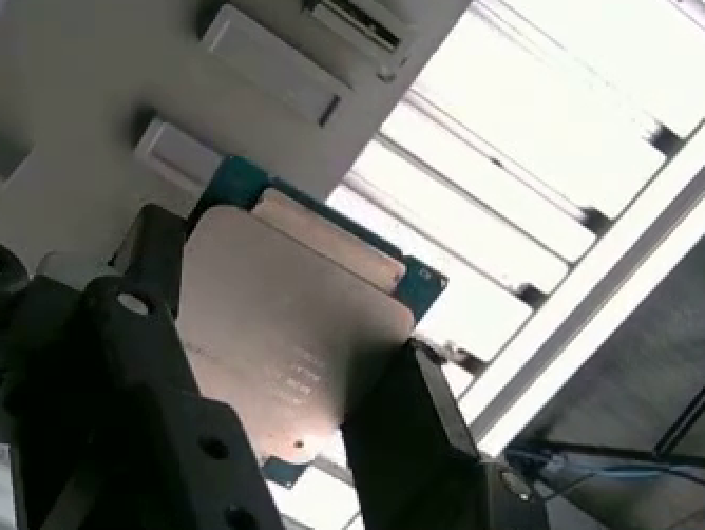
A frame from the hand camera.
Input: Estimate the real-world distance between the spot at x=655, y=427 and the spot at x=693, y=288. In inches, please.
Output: 9.8 in
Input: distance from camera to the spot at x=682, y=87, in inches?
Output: 13.8 in
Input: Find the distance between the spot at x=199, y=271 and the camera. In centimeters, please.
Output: 13.7 cm
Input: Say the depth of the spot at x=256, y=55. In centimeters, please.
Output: 30.4 cm
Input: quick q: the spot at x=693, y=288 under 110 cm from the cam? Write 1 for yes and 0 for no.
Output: 0
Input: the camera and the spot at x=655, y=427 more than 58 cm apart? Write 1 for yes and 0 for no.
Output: 1
